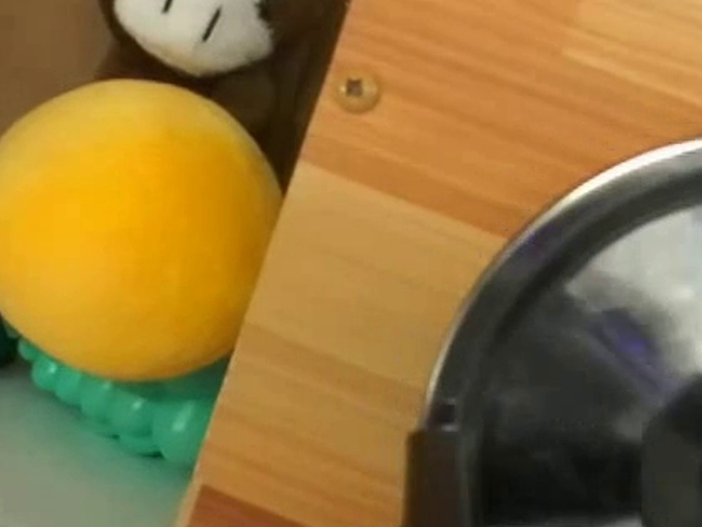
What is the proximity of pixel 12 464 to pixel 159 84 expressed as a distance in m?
0.09

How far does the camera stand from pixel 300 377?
221mm

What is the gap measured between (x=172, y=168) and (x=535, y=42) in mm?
86

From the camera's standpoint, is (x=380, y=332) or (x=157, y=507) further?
(x=157, y=507)

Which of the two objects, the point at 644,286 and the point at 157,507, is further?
the point at 157,507

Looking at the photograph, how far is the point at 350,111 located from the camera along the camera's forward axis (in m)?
0.22

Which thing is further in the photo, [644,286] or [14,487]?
[14,487]

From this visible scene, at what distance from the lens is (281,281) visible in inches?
8.74

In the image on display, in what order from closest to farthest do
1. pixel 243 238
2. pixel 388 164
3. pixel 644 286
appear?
pixel 644 286, pixel 388 164, pixel 243 238

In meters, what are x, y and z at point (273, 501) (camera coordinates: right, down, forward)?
(-0.014, 0.043, 0.223)

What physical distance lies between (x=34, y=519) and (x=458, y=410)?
0.400 feet

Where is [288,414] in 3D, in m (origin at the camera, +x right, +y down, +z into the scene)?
(-0.011, 0.027, 0.222)

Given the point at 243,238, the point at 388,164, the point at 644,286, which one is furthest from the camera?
the point at 243,238

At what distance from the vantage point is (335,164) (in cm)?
21.8

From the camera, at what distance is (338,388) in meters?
0.22

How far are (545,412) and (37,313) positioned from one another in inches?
5.05

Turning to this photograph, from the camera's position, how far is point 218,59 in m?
0.28

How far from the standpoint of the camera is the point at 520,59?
0.21 meters

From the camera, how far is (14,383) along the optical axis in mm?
340

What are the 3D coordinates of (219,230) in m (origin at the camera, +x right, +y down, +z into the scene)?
(-0.027, -0.007, 0.260)

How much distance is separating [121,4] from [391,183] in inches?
3.72

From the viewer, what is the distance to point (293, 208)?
221 millimetres

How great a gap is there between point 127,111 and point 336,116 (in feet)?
0.21
